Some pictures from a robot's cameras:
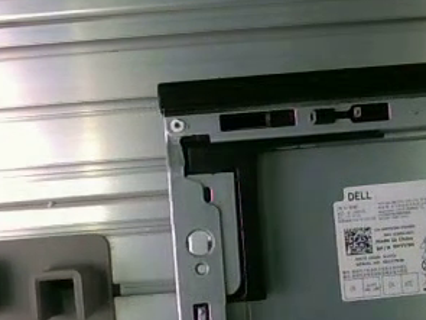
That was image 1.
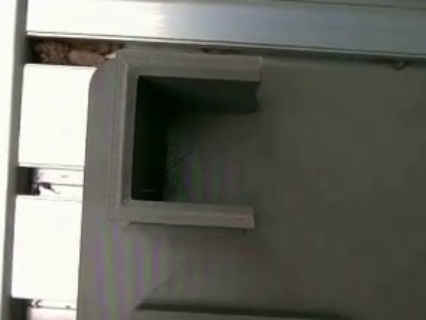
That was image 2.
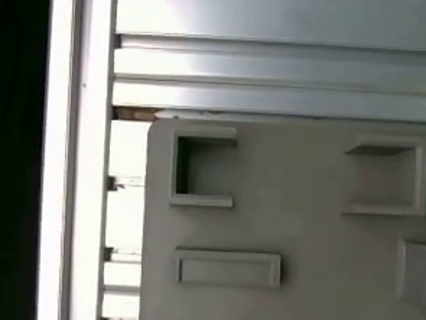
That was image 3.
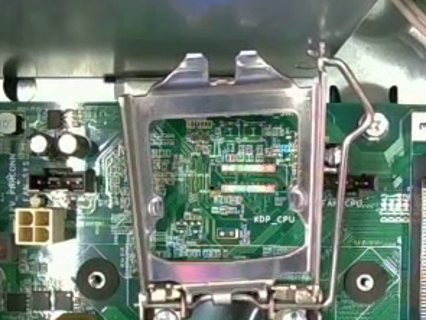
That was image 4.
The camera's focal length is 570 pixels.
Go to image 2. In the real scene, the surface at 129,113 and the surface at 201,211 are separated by 2.7 cm, point to point.
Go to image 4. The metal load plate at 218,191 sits 15.9 cm from the camera.
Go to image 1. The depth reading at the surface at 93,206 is 37.1 cm.
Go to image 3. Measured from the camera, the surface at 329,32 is 33.0 cm away.
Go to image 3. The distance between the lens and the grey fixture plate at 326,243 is 31.3 cm.
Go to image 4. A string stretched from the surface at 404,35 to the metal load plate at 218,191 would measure 7.2 cm.
